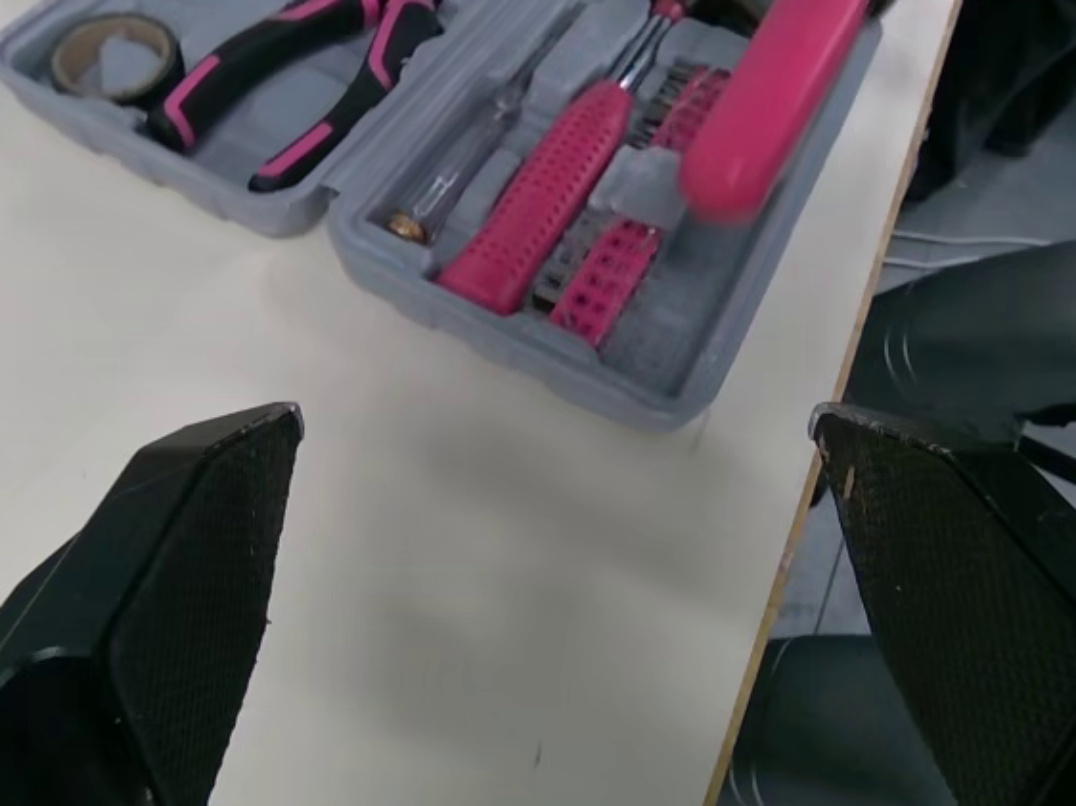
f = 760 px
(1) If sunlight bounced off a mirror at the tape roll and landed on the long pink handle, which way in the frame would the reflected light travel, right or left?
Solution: right
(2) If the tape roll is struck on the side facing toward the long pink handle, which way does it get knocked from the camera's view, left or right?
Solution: left
